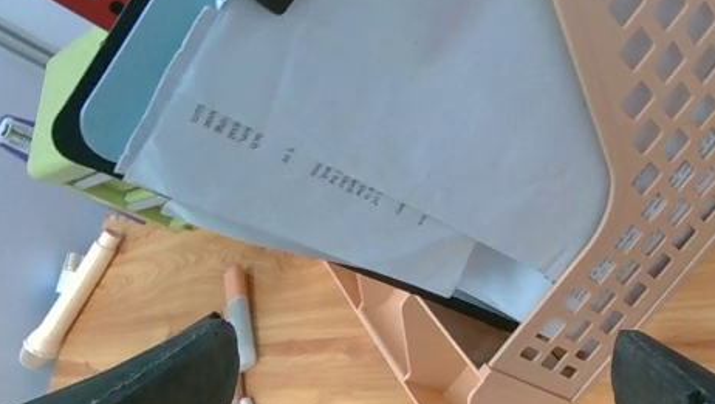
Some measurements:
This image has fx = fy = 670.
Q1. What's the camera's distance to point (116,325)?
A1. approximately 35.6 inches

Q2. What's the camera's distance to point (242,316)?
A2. approximately 26.3 inches

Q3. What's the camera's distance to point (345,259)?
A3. approximately 10.6 inches

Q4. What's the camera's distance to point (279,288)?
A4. approximately 26.1 inches

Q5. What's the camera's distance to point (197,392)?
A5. approximately 5.1 inches

